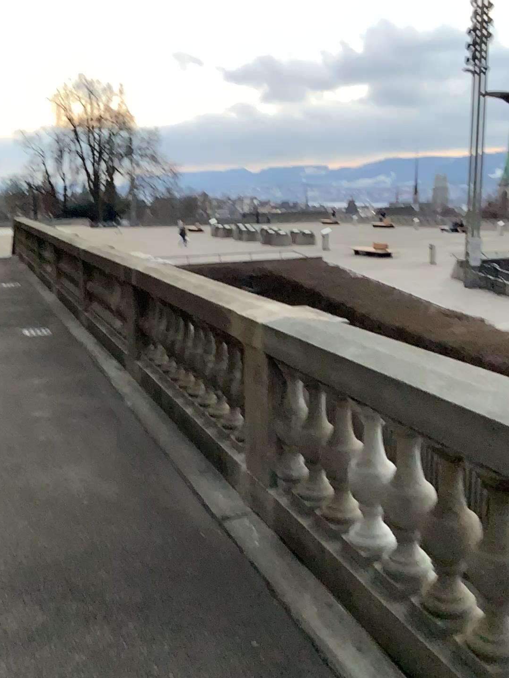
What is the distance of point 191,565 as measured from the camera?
354 centimetres

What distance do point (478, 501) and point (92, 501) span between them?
2419 millimetres

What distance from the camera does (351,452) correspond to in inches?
127

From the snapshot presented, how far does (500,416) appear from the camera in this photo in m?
2.18

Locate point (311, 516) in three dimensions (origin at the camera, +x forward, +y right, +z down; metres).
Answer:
(3.55, 0.27, 0.82)

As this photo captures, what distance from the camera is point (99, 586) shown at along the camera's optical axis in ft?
10.9

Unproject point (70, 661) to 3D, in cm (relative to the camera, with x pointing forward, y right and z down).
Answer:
(279, -67, 118)

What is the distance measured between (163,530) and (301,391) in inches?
40.4

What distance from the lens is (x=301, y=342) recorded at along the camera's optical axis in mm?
3363

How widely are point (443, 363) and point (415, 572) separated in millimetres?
768

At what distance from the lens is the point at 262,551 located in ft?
12.0

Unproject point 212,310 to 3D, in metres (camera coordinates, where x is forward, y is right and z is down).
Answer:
(4.50, -0.25, -0.17)

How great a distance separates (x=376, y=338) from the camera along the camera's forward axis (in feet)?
10.5

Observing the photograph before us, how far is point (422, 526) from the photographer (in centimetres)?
276

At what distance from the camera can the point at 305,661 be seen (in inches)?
112
